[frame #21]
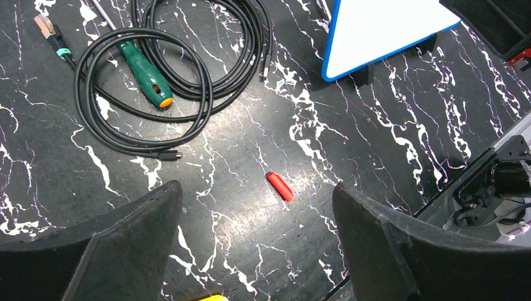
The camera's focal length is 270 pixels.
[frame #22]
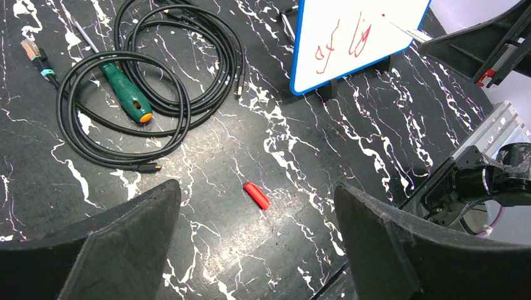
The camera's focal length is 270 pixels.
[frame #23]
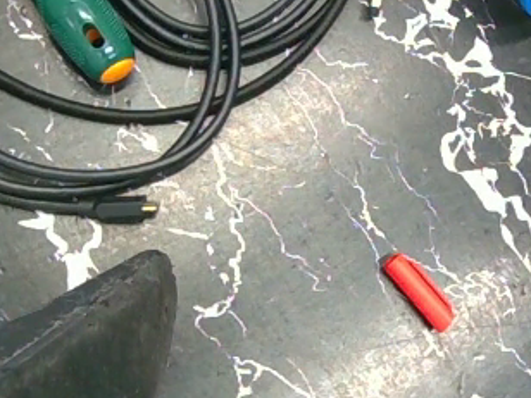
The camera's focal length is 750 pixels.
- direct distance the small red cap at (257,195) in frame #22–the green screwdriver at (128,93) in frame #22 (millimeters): 201
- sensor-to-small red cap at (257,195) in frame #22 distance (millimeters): 359
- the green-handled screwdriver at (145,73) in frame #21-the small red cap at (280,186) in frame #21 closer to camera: green-handled screwdriver
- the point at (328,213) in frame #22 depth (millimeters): 401
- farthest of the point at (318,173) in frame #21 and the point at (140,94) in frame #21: point at (318,173) in frame #21
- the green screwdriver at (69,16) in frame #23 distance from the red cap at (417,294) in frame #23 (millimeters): 197
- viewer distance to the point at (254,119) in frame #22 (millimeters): 392
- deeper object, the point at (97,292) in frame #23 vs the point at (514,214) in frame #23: point at (514,214) in frame #23
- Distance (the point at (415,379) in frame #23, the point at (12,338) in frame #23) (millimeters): 278
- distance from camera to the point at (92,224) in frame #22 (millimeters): 85
